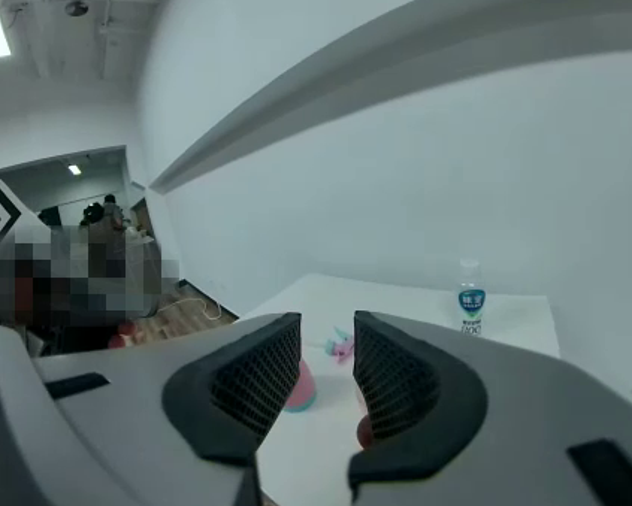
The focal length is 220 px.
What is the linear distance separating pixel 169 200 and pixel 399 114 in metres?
2.908

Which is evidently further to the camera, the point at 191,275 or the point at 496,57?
the point at 191,275

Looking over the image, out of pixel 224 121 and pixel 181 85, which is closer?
pixel 224 121

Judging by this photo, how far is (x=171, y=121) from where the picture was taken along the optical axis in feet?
4.375

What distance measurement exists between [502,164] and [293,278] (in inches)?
39.26

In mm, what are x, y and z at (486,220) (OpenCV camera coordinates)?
(441, -68, 497)

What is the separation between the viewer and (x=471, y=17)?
28.9 centimetres

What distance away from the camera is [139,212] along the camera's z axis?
370.6cm

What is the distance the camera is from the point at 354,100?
0.595 metres

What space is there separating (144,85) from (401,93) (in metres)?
2.859

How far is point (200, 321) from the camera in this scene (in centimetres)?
223.3

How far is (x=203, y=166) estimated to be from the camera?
148.8cm

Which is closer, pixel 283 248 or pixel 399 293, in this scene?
pixel 399 293

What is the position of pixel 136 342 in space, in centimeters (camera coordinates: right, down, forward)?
(-180.6, 99.0, 198.2)

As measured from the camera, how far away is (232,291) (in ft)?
6.260

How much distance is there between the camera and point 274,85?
624 mm

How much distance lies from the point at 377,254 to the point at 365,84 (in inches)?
22.07

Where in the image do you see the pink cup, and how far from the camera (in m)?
(304, 387), 0.389 m
